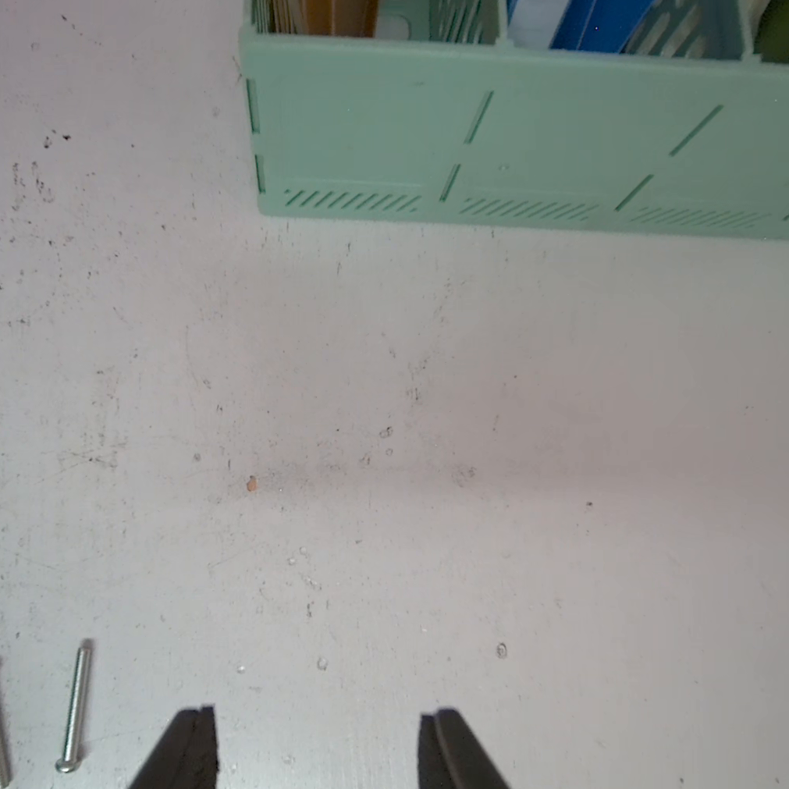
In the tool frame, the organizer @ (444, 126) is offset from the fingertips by 1.6 inches to the right, 3.9 inches up and 6.3 inches forward.
